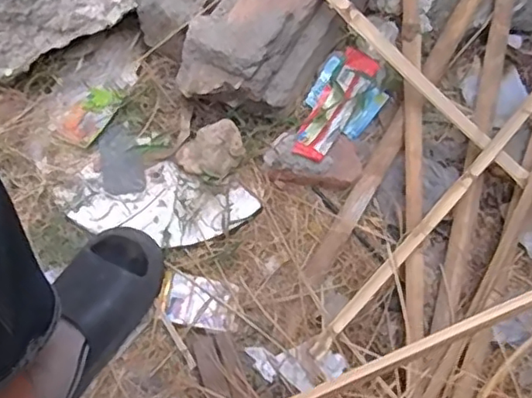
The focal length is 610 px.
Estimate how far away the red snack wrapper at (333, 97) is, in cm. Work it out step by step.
Endpoints: (372, 57), (304, 158)
Real size ≈ 18.2 cm
Apparent size = √((372 − 304)² + (158 − 57)²) = 122 px
Depth = focal length × real size / apparent size = 610 × 18.2 / 122 = 91.0 cm
